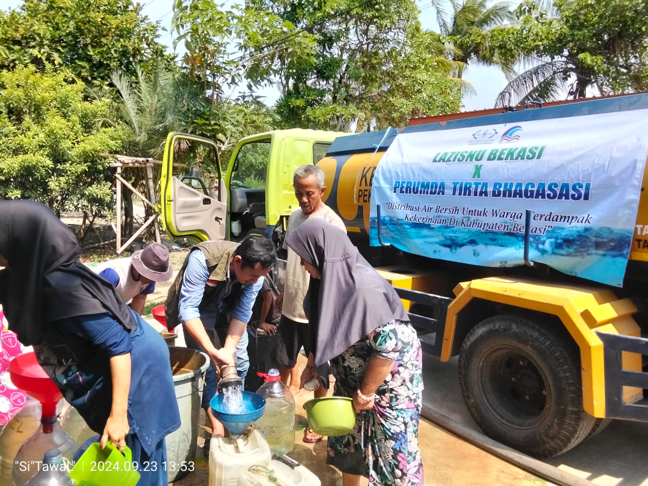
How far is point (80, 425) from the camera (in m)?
2.82
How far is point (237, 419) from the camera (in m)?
2.40
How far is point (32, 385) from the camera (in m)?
2.24
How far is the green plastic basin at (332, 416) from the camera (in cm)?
218.0
